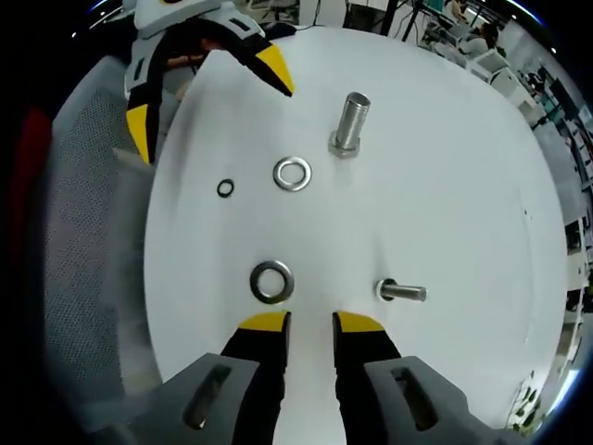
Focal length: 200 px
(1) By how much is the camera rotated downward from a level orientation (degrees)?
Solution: 76°
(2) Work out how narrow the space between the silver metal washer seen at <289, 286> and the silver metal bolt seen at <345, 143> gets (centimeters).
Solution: 10.7 centimeters
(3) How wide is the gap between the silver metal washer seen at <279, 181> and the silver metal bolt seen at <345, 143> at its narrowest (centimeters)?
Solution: 2.4 centimeters
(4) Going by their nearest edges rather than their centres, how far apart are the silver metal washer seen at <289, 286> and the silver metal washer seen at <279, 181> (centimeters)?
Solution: 6.0 centimeters
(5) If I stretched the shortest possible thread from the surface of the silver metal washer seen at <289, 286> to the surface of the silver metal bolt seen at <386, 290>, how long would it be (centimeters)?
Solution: 6.7 centimeters
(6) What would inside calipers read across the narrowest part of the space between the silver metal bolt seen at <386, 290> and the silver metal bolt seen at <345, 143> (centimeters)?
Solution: 11.3 centimeters
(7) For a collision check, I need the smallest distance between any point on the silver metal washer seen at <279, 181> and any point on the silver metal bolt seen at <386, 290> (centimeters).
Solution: 10.3 centimeters
